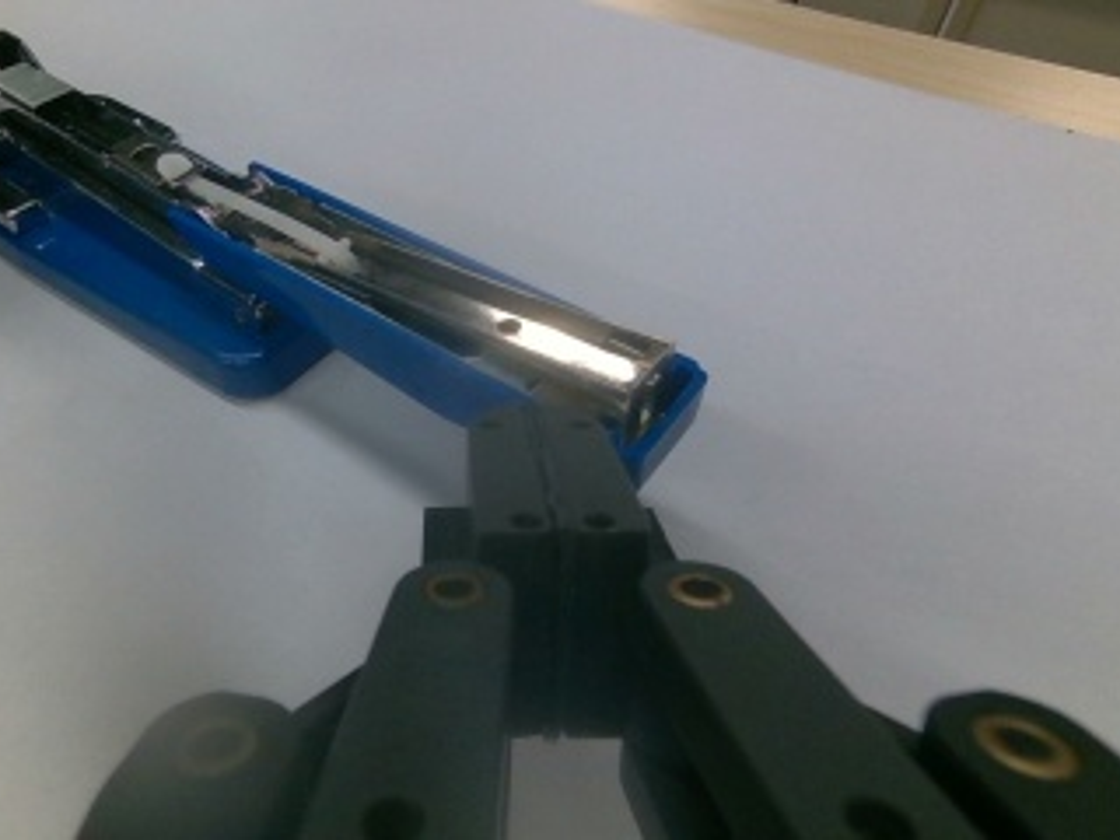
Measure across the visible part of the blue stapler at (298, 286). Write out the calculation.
Physical size ~ 4.6 cm
Endpoints: (247, 396), (340, 199)
Apparent size = sqrt((340 - 247)**2 + (396 - 199)**2) = 218 px
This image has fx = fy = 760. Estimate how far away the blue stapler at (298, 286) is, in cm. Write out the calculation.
Depth = focal length * physical size / apparent size = 760 * 4.6 / 218 = 16.0 cm
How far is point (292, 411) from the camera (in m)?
0.165
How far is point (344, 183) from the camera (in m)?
0.224
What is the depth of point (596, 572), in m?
0.073
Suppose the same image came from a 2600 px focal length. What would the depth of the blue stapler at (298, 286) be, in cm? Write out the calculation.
Depth = focal length * physical size / apparent size = 2600 * 4.6 / 218 = 54.9 cm
